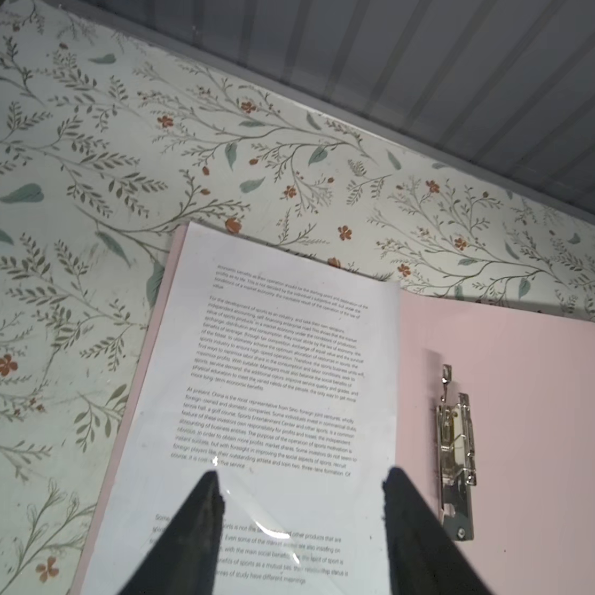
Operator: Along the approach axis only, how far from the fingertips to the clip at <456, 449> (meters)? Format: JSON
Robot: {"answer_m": 0.16}
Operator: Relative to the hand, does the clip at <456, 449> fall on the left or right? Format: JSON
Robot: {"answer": "right"}
